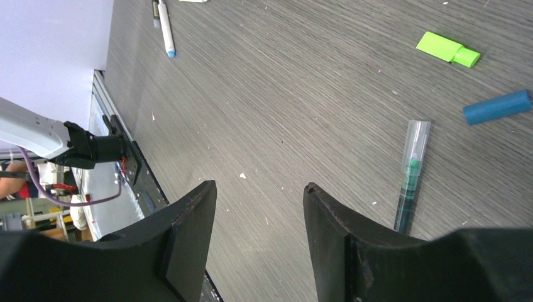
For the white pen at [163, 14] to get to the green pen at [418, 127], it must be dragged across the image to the right.
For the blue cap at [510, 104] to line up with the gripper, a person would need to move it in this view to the left.
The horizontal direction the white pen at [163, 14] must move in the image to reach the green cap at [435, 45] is right.
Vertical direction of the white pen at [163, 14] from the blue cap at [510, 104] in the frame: up
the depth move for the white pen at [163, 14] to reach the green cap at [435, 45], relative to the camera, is closer
